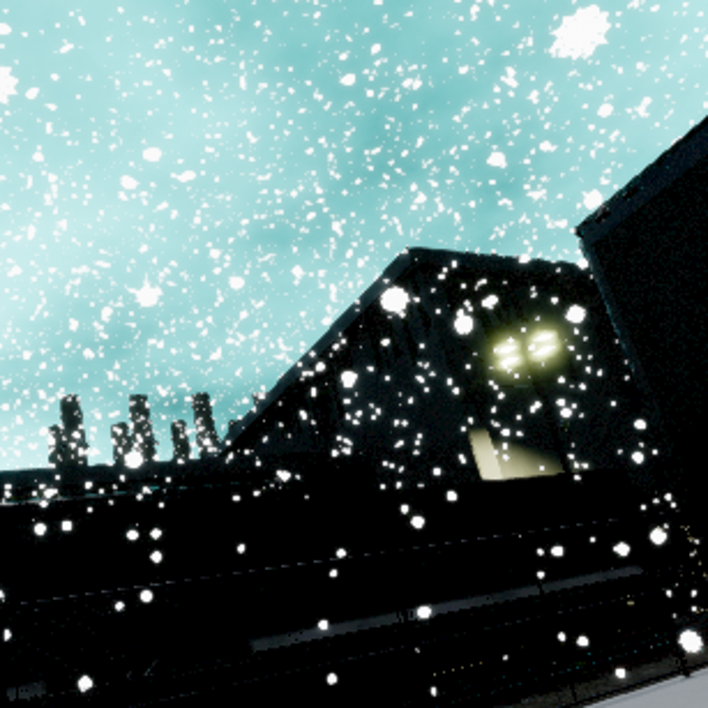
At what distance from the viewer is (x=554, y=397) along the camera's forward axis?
103 feet

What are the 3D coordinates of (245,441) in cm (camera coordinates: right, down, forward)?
(-681, 562, 4506)

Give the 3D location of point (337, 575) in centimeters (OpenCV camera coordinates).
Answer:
(-34, 429, 1391)

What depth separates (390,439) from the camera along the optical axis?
3246cm

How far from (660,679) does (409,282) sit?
22.1 m

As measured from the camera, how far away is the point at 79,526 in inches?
470

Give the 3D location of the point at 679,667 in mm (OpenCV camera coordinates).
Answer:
(4266, 4193, 9822)

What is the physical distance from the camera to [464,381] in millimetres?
28524

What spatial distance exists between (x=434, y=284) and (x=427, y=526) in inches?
637

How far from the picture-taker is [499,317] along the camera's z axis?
31.9 metres

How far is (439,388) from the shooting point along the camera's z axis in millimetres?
28900

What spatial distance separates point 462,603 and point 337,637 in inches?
120

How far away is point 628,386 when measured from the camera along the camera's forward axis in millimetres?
33576

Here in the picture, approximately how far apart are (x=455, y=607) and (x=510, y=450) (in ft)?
48.2

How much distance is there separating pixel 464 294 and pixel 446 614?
19.0 metres

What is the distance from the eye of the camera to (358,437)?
34693 millimetres

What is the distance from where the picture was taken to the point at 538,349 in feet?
86.3
